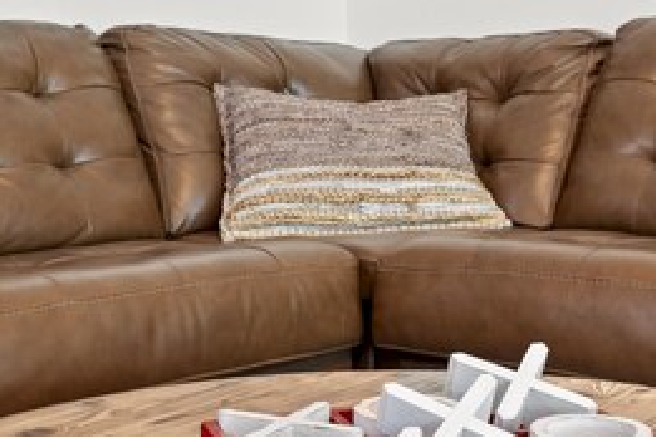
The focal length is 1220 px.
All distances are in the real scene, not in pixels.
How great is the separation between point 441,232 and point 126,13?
3.64 ft

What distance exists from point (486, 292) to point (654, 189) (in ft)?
1.87

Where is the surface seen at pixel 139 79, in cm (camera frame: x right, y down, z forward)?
(-42, -31, 270)

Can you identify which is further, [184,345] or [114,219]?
[114,219]

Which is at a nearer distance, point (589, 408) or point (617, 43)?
point (589, 408)

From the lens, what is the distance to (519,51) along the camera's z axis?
284 cm

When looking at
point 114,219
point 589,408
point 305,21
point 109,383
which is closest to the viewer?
point 589,408

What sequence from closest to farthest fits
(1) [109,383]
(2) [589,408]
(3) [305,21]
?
(2) [589,408] < (1) [109,383] < (3) [305,21]

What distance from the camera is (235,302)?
2085 mm

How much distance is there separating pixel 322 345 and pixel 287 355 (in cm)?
9

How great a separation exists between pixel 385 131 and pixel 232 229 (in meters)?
0.42

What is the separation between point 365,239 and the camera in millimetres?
2424

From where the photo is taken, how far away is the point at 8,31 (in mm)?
2570

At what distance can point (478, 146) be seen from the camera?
9.20 ft

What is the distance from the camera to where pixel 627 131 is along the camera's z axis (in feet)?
8.50

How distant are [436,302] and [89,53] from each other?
100cm

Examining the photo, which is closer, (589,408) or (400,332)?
(589,408)

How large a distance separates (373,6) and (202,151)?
44.7 inches

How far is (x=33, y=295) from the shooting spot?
1853 millimetres

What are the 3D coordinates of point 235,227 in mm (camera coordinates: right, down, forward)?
(-188, 16, 2495)

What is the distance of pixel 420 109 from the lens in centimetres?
277

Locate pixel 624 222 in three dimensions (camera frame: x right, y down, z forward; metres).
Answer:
(0.61, 0.01, 2.53)

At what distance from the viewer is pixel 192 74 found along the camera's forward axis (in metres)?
2.76
